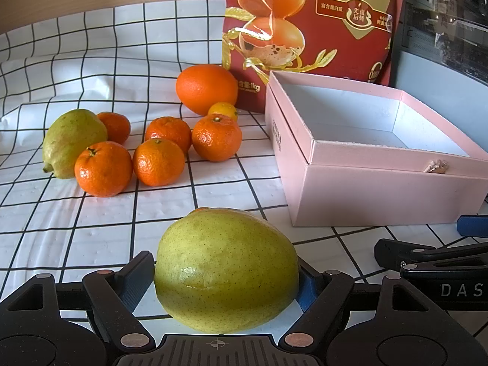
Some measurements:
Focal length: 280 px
Input: gripper aperture needed for the larger orange at x=202, y=85 in cm? Just the number.
Output: 7.3
Input: Measure the green-yellow fruit at x=227, y=269 to the small orange fruit at x=105, y=166, straight line. Give it in cm. Just the number.
Output: 14.2
Input: Tell me the distance from the viewpoint to the small orange fruit at x=105, y=166. Give it in cm. Just the number.
Output: 19.8
Input: Quick one: the larger orange at x=202, y=85 or the green-yellow fruit at x=227, y=269, which is farther out from the camera?
Output: larger orange
Input: How far off is the pink box at x=355, y=147 from whoever took this picture in cm? Just the number.
Output: 15.7
